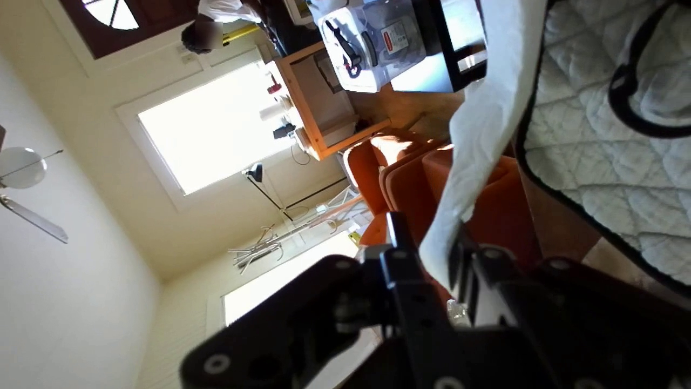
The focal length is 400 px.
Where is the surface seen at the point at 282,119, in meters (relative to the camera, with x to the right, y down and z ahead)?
(-0.665, -0.777, 4.016)

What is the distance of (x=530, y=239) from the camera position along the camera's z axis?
1.701 metres

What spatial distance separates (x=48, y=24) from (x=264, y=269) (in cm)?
289.9

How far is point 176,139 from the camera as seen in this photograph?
4.099 m

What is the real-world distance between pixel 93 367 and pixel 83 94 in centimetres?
248.8

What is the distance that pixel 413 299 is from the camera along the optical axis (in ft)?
0.317

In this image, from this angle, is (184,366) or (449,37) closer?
(184,366)

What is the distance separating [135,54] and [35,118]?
3.331ft

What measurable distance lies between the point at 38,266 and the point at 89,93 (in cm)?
186.6

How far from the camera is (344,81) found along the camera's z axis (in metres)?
1.884

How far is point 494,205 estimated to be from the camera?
1.624 meters

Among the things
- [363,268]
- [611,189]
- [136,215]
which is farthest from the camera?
[136,215]

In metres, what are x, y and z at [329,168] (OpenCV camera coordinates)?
(-0.225, -0.315, 4.635)

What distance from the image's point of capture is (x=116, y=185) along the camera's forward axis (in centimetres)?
402.5

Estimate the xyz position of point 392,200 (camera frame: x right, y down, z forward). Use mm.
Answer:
(262, 26, 2329)

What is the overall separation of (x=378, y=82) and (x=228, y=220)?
3353 mm

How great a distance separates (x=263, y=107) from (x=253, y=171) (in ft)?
2.265

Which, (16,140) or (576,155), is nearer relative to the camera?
(576,155)

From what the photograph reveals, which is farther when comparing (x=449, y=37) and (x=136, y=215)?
(x=136, y=215)

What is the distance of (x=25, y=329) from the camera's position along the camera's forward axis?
2236 millimetres

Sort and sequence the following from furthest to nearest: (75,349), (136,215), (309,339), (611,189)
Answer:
(136,215) > (75,349) > (611,189) > (309,339)

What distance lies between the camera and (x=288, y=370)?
3.41 inches

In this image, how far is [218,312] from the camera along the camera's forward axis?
11.403ft
